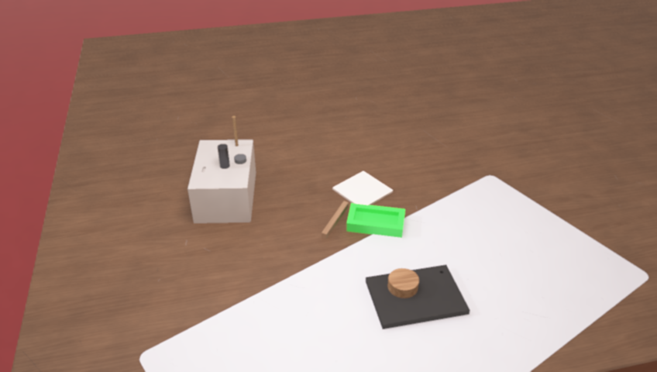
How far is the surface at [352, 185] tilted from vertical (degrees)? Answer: About 90 degrees
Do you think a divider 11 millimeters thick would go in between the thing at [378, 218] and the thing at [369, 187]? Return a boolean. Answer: False
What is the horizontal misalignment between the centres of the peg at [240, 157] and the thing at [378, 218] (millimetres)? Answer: About 224 millimeters
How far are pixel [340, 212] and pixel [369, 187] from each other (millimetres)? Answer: About 86 millimeters
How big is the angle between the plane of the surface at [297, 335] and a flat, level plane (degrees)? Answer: About 0 degrees
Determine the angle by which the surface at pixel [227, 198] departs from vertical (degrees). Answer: About 0 degrees
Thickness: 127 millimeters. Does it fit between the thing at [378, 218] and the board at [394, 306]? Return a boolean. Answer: False
